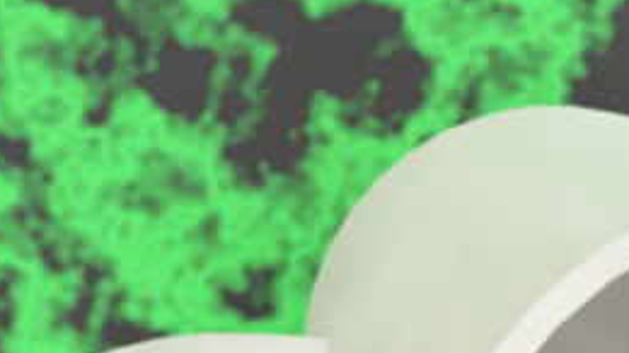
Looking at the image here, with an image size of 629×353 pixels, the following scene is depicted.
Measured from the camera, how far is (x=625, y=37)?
22.4 cm

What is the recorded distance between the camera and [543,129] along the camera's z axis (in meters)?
0.19

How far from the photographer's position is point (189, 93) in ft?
0.71

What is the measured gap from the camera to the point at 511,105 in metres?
0.22
